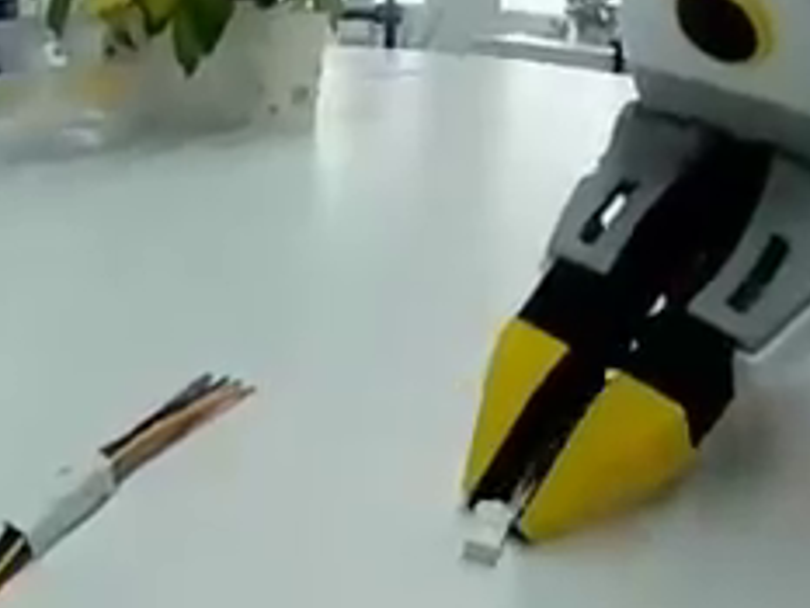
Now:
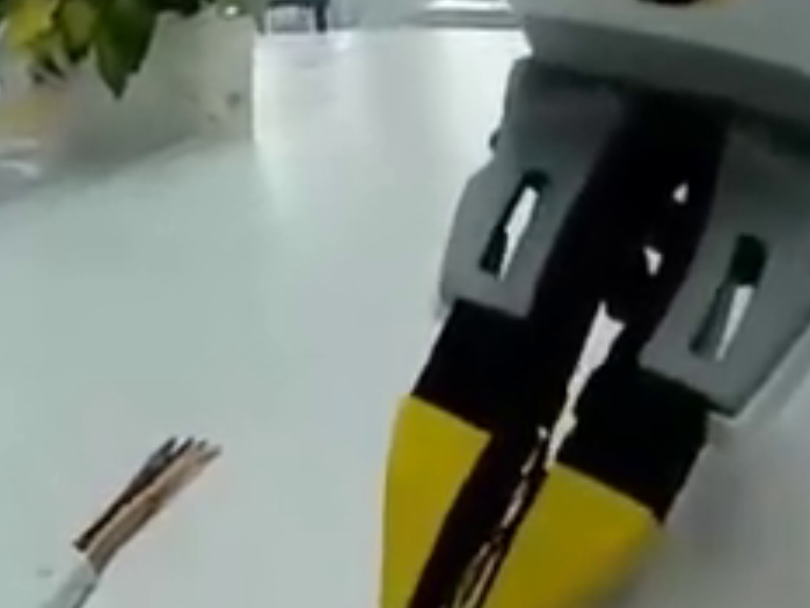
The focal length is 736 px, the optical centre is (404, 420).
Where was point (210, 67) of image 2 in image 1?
[280, 60]
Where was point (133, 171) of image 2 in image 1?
[195, 150]
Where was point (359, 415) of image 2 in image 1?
[394, 376]
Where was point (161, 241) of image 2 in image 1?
[217, 211]
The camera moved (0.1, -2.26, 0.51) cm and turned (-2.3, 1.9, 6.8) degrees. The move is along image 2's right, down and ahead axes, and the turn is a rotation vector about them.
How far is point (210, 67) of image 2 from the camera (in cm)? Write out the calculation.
In image 1: (280, 60)
Lens distortion: too large to triangulate
Depth ≈ 59.0 cm
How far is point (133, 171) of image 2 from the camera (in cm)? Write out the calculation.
In image 1: (195, 150)
Lens distortion: too large to triangulate
Depth ≈ 56.2 cm
